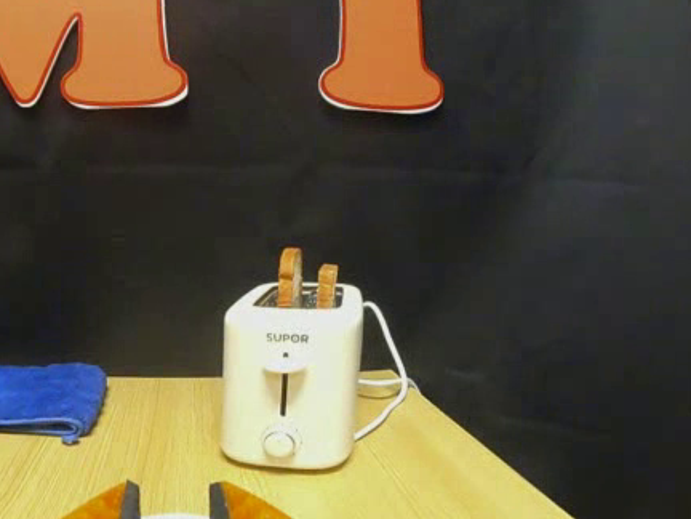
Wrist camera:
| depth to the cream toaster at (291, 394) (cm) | 42 |
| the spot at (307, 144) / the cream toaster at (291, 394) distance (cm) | 34 |
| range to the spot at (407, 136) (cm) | 63 |
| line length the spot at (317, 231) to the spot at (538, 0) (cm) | 50 |
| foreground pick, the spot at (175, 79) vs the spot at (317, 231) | spot at (175, 79) |
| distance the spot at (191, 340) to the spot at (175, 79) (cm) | 38 |
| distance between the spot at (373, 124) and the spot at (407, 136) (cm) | 5 |
